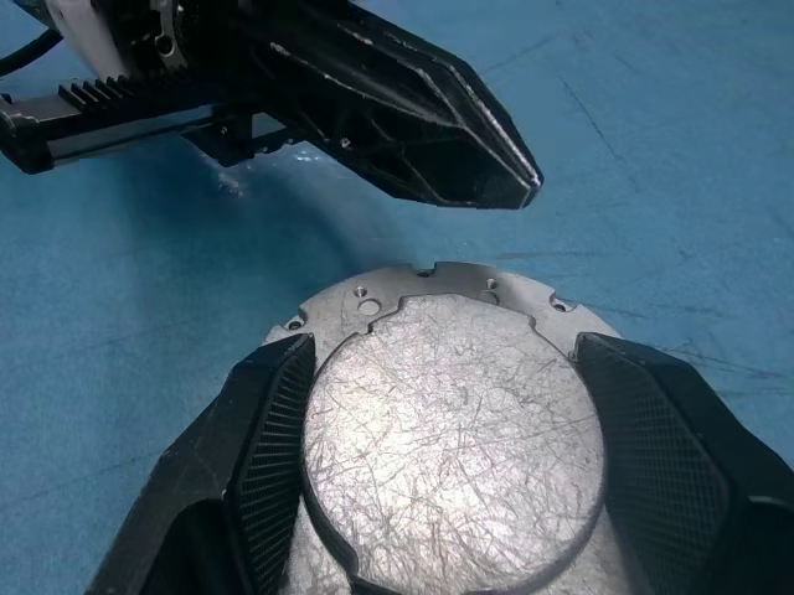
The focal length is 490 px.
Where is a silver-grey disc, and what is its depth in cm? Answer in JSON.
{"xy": [453, 445], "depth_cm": 8.5}
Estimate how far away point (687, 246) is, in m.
0.164
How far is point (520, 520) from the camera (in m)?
0.078
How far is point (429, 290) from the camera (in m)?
0.111
